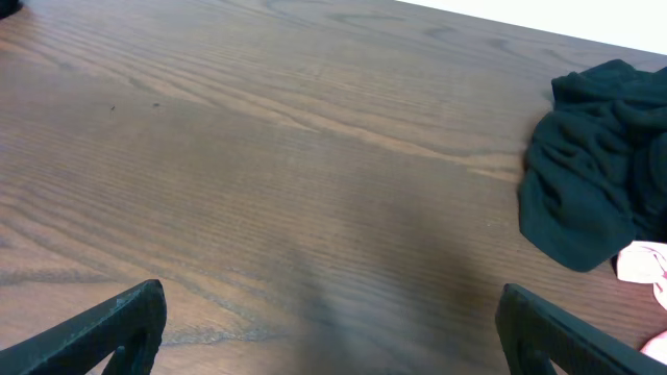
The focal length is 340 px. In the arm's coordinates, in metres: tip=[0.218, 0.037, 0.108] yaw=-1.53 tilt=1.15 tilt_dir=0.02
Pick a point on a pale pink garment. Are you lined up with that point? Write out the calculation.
Pale pink garment: pixel (641, 261)
Where the gripper would land, going straight down: below the picture
Error right in the picture ≈ 0.228 m
Error up in the picture ≈ 0.083 m
Picture right, in the arm's axes = (cos(yaw), sin(yaw)) = (cos(-1.53), sin(-1.53)) = (0.041, -0.999)
Picture up, in the arm's axes = (-sin(yaw), cos(yaw)) = (0.999, 0.041)
Move = error right · picture right + error up · picture up = 0.228 · (0.041, -0.999) + 0.083 · (0.999, 0.041) = (0.092, -0.224) m
New position = tip + move = (0.218, 0.037) + (0.092, -0.224) = (0.310, -0.187) m
Length of the move = √(0.092² + (-0.224)²) = 0.242 m
Lined up (within 0.02 m)? 0.242 ≥ 0.02, so no
